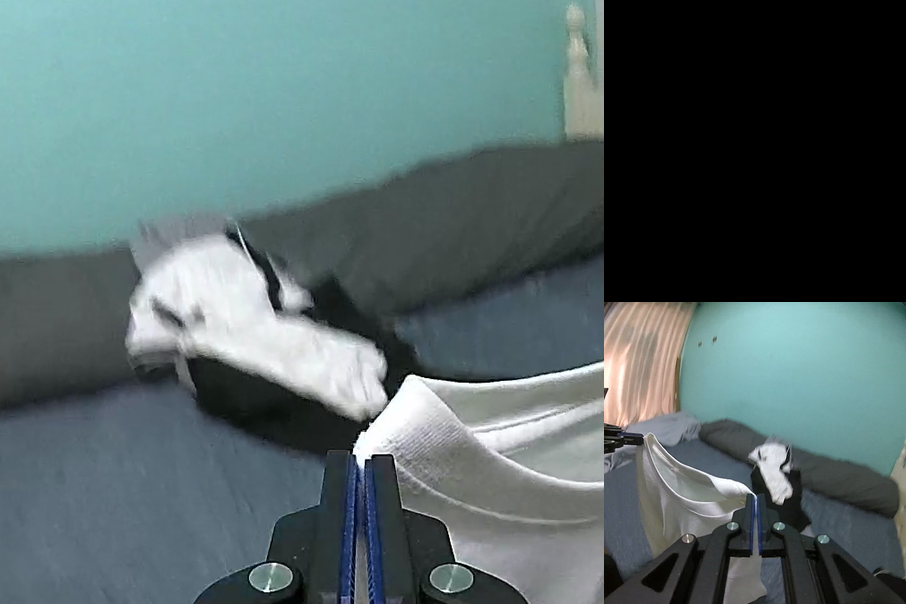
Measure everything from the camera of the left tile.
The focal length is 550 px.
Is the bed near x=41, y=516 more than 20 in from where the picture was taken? yes
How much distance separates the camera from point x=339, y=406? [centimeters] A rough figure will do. 77 cm from the camera.
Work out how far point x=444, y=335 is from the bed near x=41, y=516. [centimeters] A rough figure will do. approx 71 cm
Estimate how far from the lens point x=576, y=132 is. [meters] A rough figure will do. Around 1.28 m.
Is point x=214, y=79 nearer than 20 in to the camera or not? no
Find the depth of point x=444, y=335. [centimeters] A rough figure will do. Approximately 94 cm.
